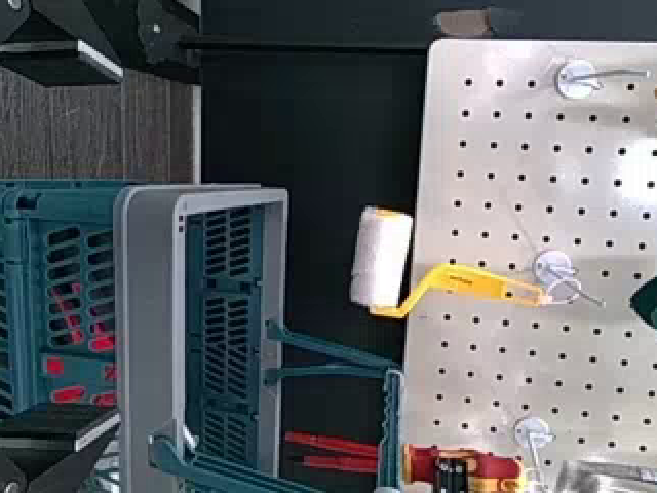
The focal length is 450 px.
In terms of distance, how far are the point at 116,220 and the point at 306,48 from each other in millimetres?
328

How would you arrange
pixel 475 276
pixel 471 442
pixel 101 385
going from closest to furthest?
pixel 101 385, pixel 475 276, pixel 471 442

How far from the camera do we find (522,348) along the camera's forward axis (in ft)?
1.46

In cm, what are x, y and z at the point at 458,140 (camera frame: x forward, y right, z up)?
(43.1, 12.7, 10.3)

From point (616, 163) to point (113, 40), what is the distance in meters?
0.46

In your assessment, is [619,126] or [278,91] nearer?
[619,126]

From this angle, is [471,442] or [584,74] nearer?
[584,74]

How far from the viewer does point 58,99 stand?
1.056 ft

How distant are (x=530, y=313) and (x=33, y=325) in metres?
0.41

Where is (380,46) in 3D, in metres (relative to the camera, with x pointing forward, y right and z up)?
(0.441, 0.053, 0.201)

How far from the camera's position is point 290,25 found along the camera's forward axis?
50.6 cm

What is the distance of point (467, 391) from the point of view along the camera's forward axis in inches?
18.13

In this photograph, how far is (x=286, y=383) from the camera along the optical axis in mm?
550

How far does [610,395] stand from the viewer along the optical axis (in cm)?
43.7

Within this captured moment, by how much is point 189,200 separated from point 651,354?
45.4 cm

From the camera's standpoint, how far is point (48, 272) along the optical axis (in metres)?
0.23

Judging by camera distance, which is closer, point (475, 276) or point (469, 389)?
point (475, 276)

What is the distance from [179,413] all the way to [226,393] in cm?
21.0

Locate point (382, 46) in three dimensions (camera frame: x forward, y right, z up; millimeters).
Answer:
(441, 55, 200)

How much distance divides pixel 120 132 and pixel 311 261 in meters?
0.24

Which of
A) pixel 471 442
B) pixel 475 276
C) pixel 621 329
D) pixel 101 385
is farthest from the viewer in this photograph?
pixel 471 442

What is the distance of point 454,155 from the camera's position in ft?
1.42

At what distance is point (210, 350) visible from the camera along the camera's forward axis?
1.397 ft
